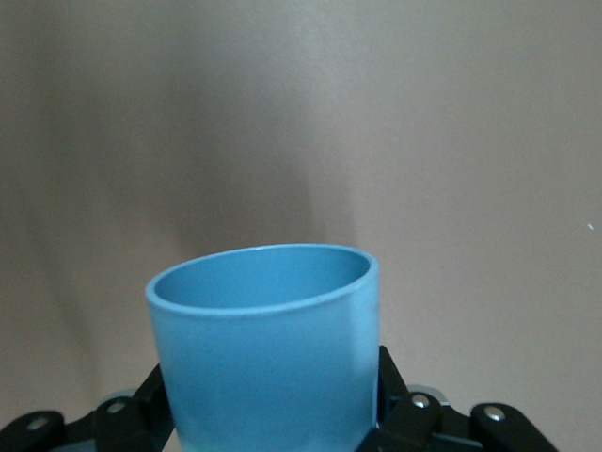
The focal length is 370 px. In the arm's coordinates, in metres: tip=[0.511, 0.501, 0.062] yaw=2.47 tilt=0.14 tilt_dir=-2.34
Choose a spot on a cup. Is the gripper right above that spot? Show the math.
Cup: at (266, 330)
Where the gripper would land: (279, 360)
Error right in the picture ≈ 0.000 m
Error up in the picture ≈ 0.031 m
Picture right, in the arm's axes = (cos(yaw), sin(yaw)) = (cos(2.47), sin(2.47)) = (-0.783, 0.622)
Picture up, in the arm's axes = (-sin(yaw), cos(yaw)) = (-0.622, -0.783)
Move = error right · picture right + error up · picture up = 0.000 · (-0.783, 0.622) + 0.031 · (-0.622, -0.783) = (-0.019, -0.024) m
New position = tip + move = (0.511, 0.501) + (-0.019, -0.024) = (0.492, 0.477) m
Length of the move = √((-0.019)² + (-0.024)²) = 0.031 m
Lined up (within 0.02 m)? 0.031 ≥ 0.02, so no
